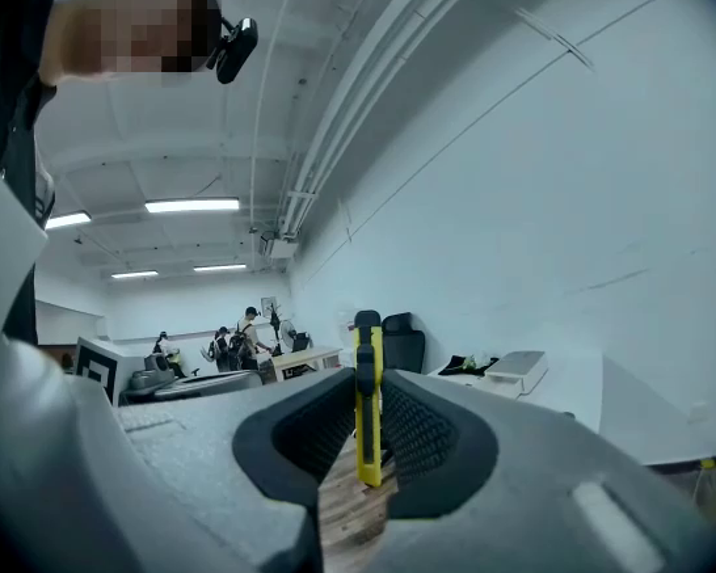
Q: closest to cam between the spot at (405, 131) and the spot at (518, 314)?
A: the spot at (518, 314)
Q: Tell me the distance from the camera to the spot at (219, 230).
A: 13.3 ft
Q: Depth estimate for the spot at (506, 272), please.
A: 3.0 ft
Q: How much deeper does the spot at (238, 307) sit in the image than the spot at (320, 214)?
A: 7.6 ft
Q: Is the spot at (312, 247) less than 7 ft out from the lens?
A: no
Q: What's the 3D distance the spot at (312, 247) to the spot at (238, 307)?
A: 11.8 ft
